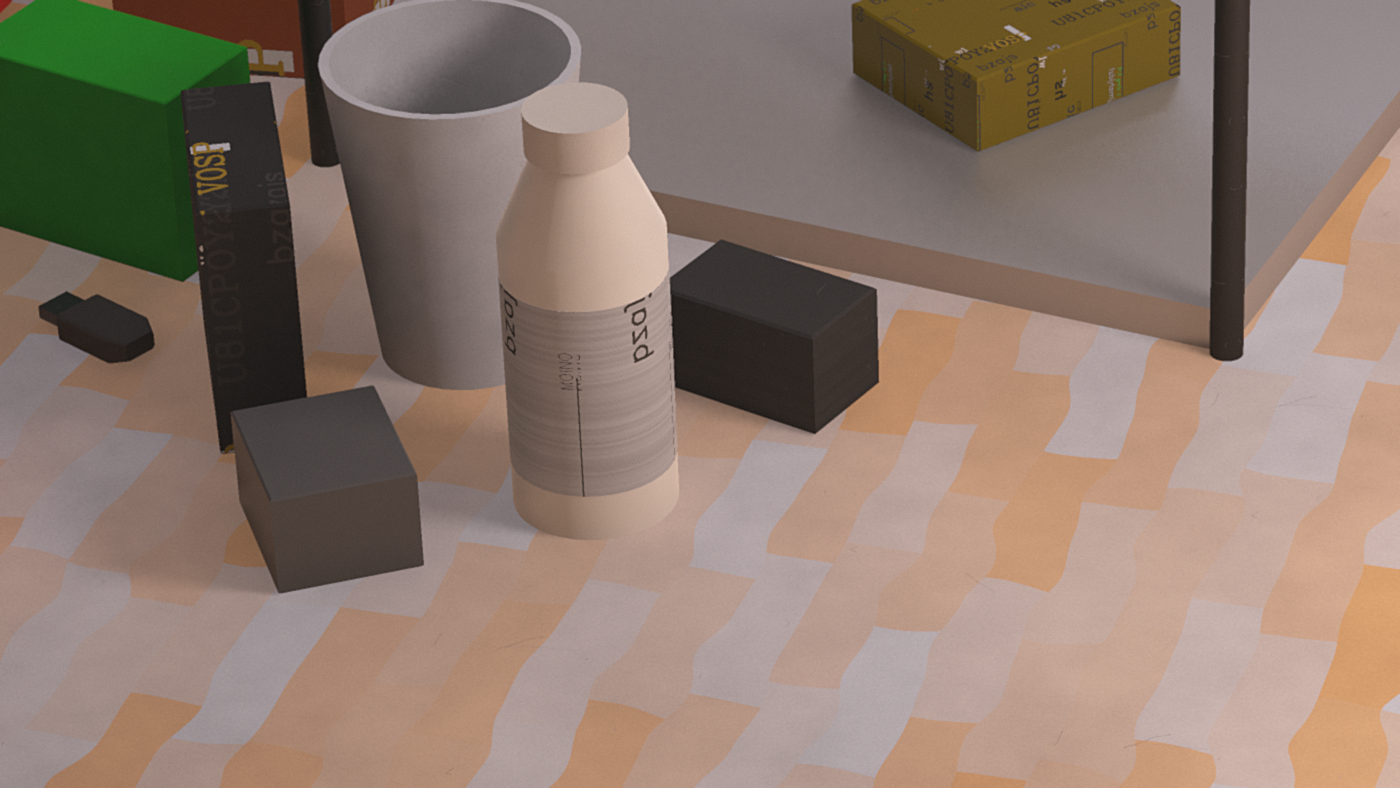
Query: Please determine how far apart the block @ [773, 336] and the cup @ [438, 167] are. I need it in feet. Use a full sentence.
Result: The distance separating the block @ [773, 336] and the cup @ [438, 167] is roughly 0.4 ft.
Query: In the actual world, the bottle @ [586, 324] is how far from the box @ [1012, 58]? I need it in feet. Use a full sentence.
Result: The distance from the bottle @ [586, 324] to the box @ [1012, 58] is 0.8 ft.
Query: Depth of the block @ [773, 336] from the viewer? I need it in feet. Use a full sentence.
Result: The camera sees the block @ [773, 336] at a depth of 5.2 ft.
